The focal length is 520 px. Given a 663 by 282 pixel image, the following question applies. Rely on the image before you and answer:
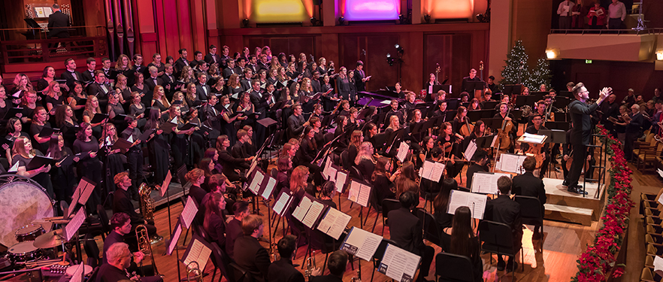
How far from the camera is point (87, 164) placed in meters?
7.22

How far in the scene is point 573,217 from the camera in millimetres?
7402

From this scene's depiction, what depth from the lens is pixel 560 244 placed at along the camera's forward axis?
6.79 metres

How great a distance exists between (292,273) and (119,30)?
1122 centimetres

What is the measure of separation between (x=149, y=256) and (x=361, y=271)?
2.67m

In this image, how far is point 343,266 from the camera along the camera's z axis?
4.04 meters

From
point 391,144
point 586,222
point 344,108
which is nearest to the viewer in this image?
point 586,222

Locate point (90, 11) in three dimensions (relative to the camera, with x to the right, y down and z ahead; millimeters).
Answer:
(-7031, -3773, 15070)

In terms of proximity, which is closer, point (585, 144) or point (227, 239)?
point (227, 239)

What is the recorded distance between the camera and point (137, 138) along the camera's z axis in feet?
26.2

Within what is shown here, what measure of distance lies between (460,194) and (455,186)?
0.29m

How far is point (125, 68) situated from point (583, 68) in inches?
521

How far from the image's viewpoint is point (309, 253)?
250 inches

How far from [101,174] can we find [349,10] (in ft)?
39.8

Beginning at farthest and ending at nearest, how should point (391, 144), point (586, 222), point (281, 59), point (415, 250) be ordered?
point (281, 59), point (391, 144), point (586, 222), point (415, 250)

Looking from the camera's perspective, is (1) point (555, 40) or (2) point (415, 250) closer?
(2) point (415, 250)

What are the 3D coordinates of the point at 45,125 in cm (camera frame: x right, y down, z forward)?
(-403, -22, 727)

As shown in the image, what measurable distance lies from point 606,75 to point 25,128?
49.5 feet

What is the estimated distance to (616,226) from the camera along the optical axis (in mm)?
6352

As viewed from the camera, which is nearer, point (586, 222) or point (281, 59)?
point (586, 222)

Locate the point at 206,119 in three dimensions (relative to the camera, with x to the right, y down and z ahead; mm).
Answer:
(-2289, -399, 9445)

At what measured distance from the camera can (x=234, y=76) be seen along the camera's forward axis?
34.2 feet

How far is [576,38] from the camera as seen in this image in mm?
14805
